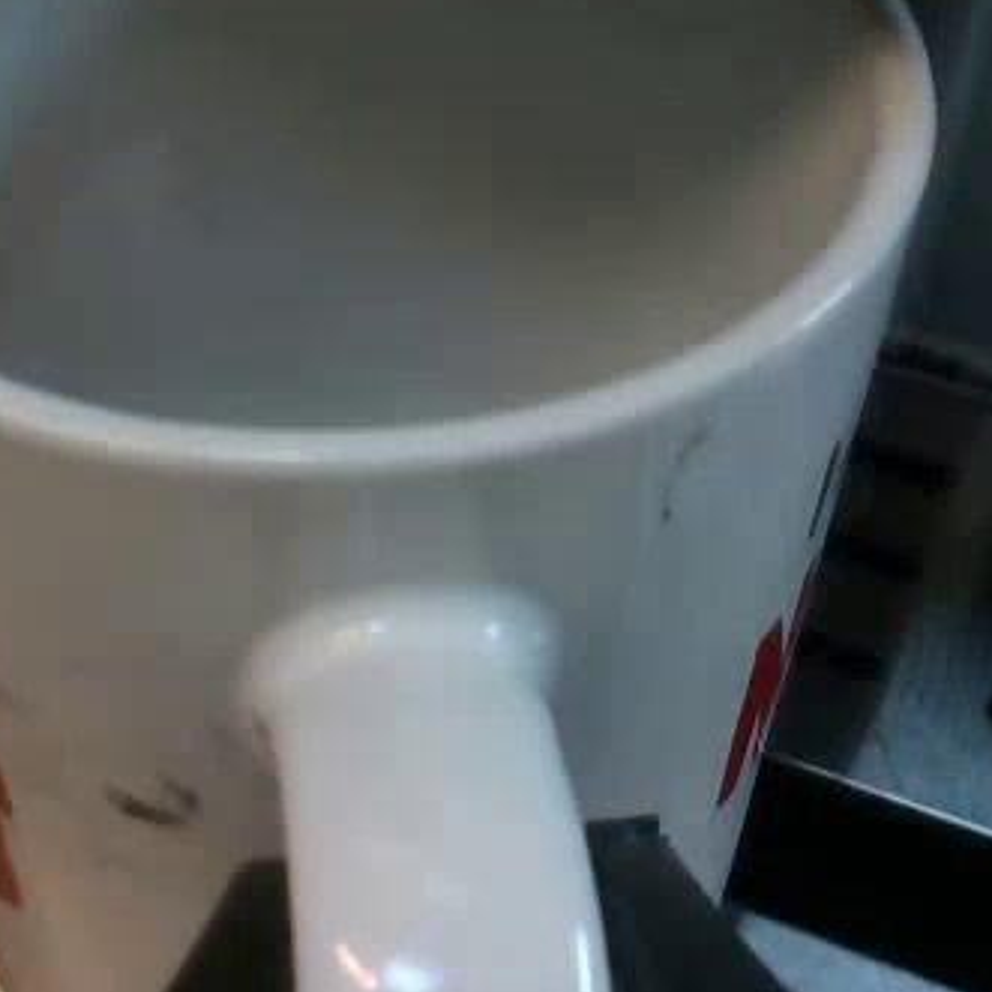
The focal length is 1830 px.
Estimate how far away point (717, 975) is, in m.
0.088
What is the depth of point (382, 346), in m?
0.185
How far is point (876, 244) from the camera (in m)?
0.120
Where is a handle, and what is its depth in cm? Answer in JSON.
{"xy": [451, 963], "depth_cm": 9.0}
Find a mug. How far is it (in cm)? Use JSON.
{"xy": [319, 259], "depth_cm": 18.0}
